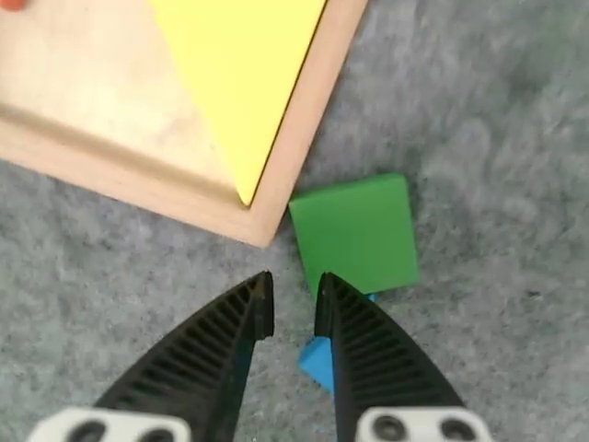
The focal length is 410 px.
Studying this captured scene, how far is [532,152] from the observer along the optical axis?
0.132 metres

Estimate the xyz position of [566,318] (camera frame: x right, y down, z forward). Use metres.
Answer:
(0.093, 0.034, 0.147)

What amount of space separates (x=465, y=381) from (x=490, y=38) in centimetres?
11.6

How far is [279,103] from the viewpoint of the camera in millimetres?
116

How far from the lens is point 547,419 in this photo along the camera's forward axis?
0.516 ft

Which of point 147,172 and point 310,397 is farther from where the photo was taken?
point 310,397

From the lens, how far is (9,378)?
145 mm

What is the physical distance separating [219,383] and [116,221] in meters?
0.072

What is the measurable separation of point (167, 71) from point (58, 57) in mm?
30

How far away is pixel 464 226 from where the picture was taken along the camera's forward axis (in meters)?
0.137

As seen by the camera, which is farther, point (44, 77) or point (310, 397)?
point (310, 397)

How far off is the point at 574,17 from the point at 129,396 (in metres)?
0.154

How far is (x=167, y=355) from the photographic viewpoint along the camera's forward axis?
0.090 metres

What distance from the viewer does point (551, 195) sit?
0.446ft

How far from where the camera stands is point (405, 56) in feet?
0.407

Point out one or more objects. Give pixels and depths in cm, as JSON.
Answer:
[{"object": "green square", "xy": [354, 234], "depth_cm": 12.7}]

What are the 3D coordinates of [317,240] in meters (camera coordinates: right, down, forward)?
(0.005, 0.006, 0.128)
